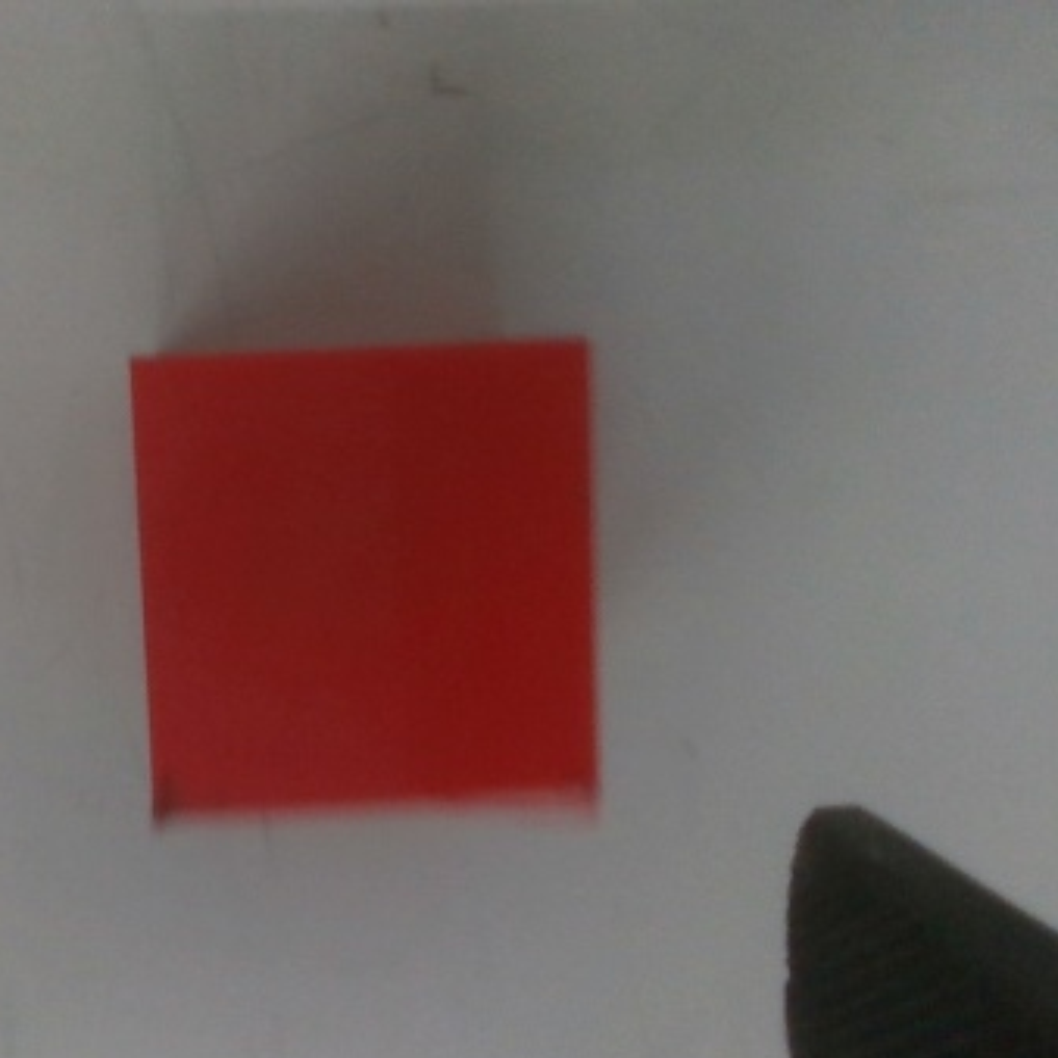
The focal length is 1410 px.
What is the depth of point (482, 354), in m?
0.152
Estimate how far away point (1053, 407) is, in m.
0.200
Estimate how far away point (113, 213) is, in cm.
19.1
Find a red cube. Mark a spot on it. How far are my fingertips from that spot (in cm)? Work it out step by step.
Where the fingertips would meet: pixel (374, 908), depth ≈ 11.9 cm
Red cube: pixel (360, 479), depth ≈ 14.8 cm
Forward = object depth - fingertip depth = 14.8 - 11.9 = 2.9 cm
Right of the fingertips ≈ -0.1 cm
Down from the fingertips ≈ -3.8 cm
Distance = √(forward² + right² + down²) = √(2.9² + (-0.1)² + (-3.8)²) = 4.8 cm
